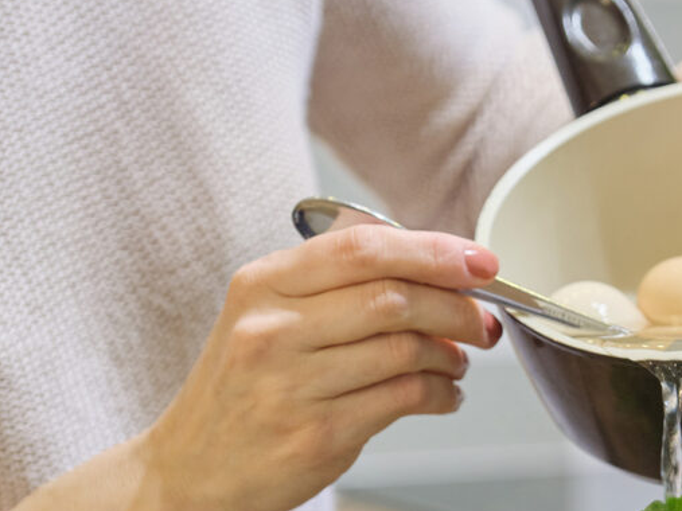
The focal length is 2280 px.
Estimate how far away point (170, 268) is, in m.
0.962
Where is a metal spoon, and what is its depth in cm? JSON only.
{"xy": [491, 292], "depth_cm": 76.5}
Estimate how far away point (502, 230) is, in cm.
84.4
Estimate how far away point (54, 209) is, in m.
0.920
